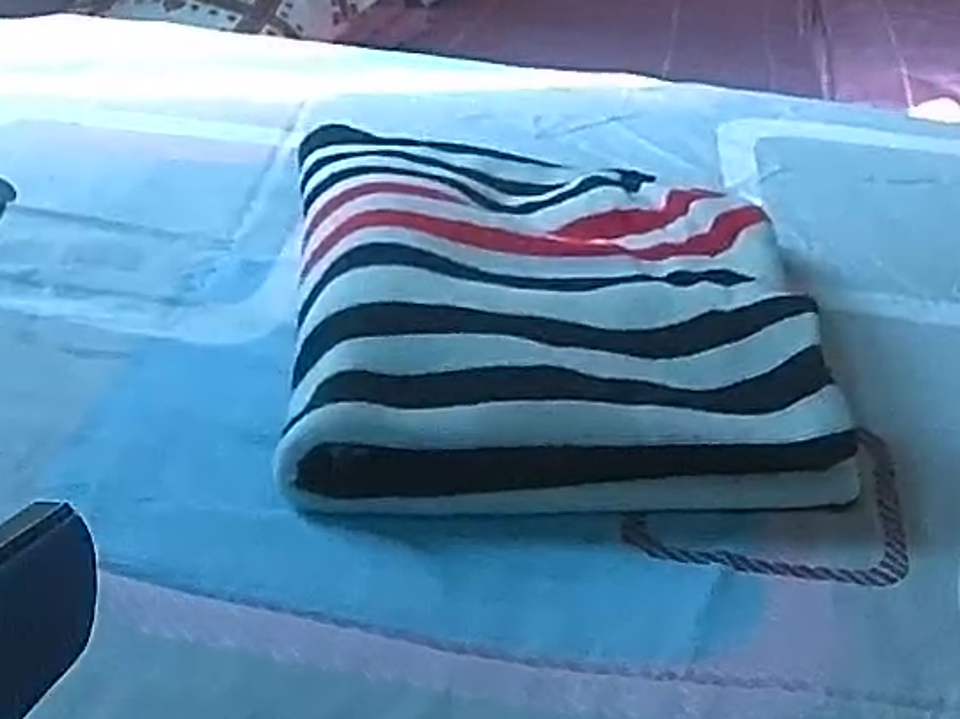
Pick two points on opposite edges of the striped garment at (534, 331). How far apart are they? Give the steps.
Physical size ≈ 20.1 cm
Edge pixels: (300, 314), (822, 354)
Apparent size = √((822 - 300)² + (354 - 314)²) = 524 px
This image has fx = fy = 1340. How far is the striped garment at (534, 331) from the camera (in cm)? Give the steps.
Distance = focal length × physical size / apparent size = 1340 × 20.1 / 524 = 51.4 cm
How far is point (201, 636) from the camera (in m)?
0.403
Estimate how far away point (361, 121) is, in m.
0.836
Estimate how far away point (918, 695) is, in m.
0.400
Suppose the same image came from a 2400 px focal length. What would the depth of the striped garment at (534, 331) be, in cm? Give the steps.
Distance = focal length × physical size / apparent size = 2400 × 20.1 / 524 = 92.1 cm
